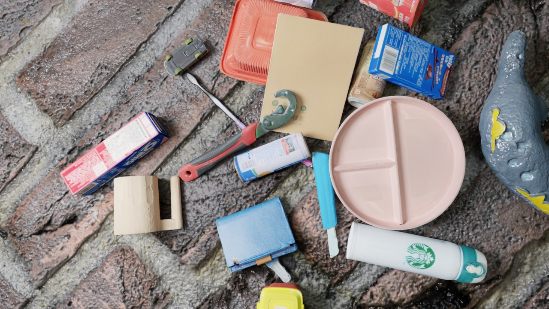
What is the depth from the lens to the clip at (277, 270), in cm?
73.1
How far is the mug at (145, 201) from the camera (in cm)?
74.3
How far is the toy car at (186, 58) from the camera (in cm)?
77.3
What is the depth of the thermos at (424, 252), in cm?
67.8
